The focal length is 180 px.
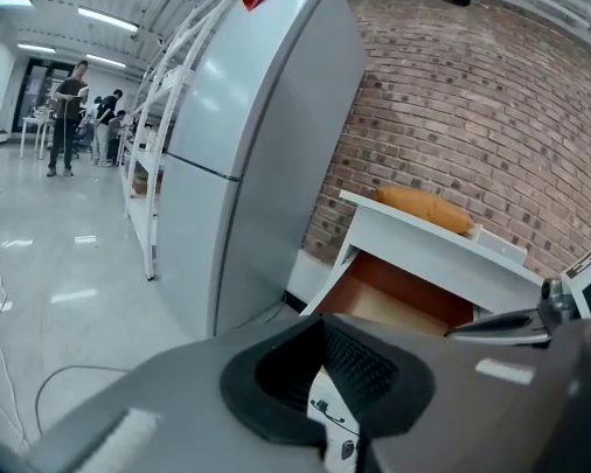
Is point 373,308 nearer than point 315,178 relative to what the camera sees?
Yes

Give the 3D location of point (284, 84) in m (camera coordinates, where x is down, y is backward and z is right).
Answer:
(-0.423, -0.402, -0.045)

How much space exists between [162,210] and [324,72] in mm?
839

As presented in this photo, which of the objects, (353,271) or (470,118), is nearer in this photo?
(353,271)

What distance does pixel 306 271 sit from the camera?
1.014 metres

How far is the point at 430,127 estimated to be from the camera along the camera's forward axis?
0.584 m

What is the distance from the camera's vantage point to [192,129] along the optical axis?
0.515 m

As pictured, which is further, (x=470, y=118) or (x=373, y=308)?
(x=470, y=118)

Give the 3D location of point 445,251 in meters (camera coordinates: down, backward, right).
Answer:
(0.027, -0.226, 0.244)

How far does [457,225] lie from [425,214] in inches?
4.79

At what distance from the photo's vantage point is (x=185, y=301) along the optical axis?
26.17 inches

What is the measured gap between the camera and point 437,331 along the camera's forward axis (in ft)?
1.027

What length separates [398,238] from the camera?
0.894 ft

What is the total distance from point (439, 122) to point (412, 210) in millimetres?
491

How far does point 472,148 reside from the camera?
1.606ft

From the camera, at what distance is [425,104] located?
0.574 metres

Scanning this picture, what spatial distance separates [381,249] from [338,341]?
9.87 inches
